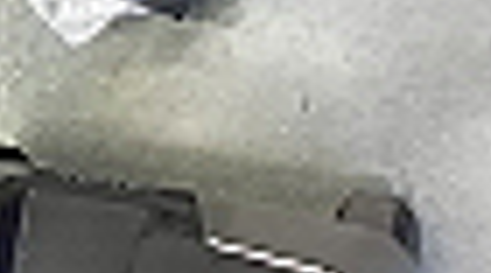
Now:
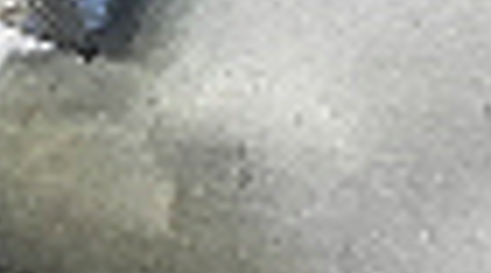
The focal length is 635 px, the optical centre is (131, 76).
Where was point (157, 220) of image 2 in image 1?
[235, 141]
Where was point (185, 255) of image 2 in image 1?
[259, 166]
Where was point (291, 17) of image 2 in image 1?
out of view
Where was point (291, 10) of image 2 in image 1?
out of view
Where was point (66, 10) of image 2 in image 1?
out of view
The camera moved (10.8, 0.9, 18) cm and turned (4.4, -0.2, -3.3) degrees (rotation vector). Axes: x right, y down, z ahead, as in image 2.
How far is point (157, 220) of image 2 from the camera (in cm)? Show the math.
In image 1: (235, 141)
Lens distortion: small
With the camera's turn undone = (235, 141) rotated by (-4.4, 0.2, 3.3) degrees = (233, 197)
Disparity in x = 233 - 157 = 76 px
Pixels from centre = 233 - 131 = 102 px
Depth = (focal length · move right - pixels from centre · move ahead) / disparity = (635 · 10.8 - 102 · 18) / 76 = (6858 - 1836) / 76 = 5022 / 76 = 66.1 cm
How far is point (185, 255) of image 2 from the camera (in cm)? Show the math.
In image 1: (259, 166)
Lens distortion: small
With the camera's turn undone = (259, 166) rotated by (-4.4, 0.2, 3.3) degrees = (256, 224)
Disparity in x = 256 - 185 = 71 px
Pixels from centre = 256 - 131 = 125 px
Depth = (focal length · move right - pixels from centre · move ahead) / disparity = (635 · 10.8 - 125 · 18) / 71 = (6858 - 2250) / 71 = 4608 / 71 = 64.9 cm
